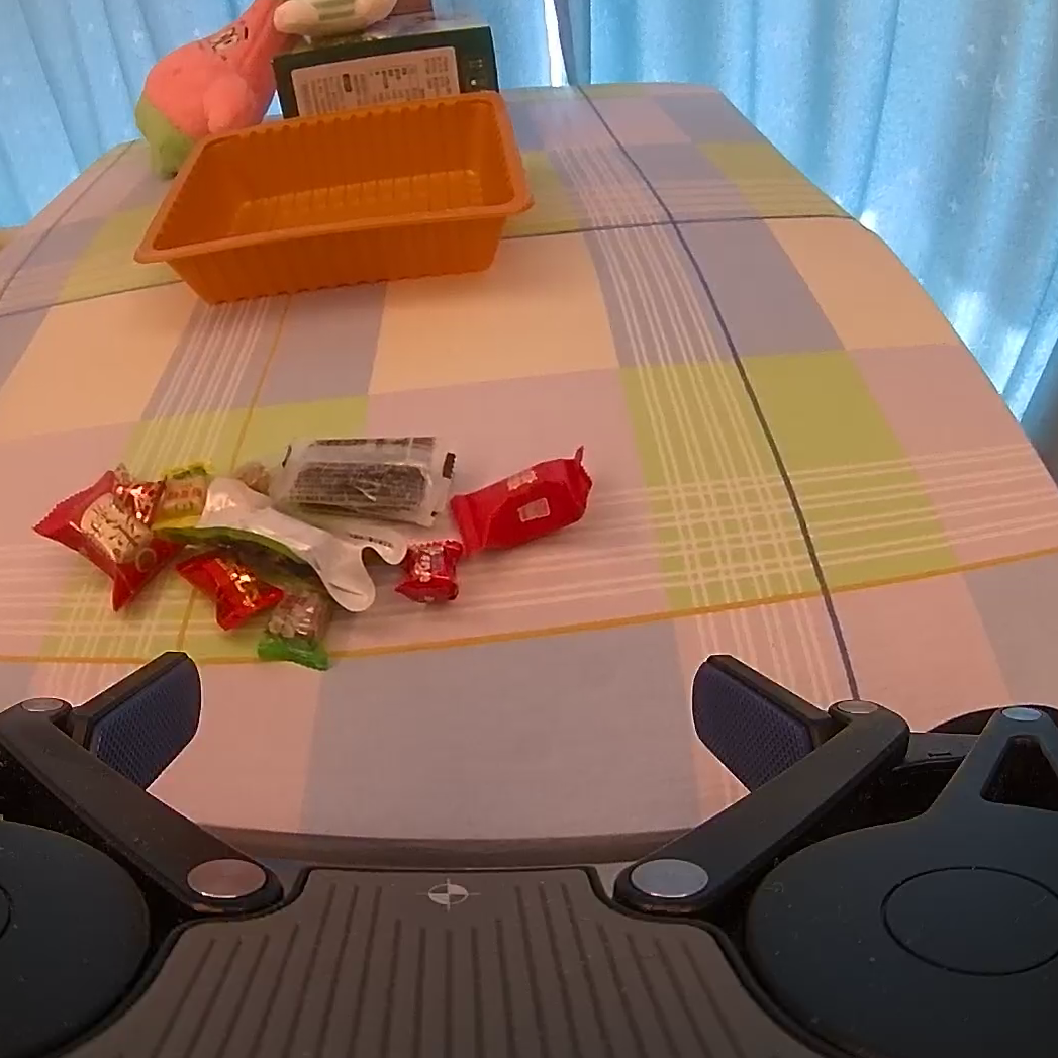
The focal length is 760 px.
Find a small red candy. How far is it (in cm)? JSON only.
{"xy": [428, 563], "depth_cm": 31.7}
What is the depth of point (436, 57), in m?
0.608
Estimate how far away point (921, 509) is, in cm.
32.2
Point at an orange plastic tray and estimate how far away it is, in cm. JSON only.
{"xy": [411, 188], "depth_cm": 61.0}
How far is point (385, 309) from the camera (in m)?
0.496
